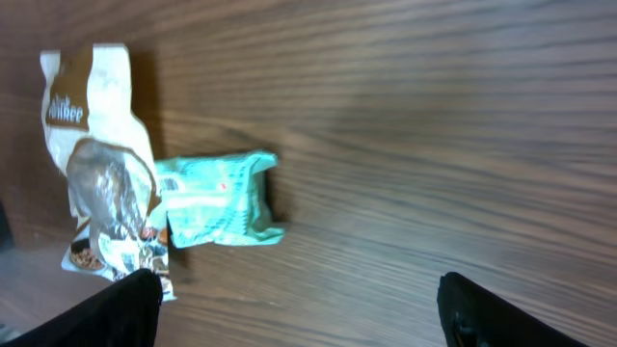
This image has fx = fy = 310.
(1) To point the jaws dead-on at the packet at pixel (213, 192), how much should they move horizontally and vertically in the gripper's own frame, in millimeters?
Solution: You'd move 70 millimeters to the left and 40 millimeters down.
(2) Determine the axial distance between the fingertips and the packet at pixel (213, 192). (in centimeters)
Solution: The packet at pixel (213, 192) is 13.4 centimeters ahead.
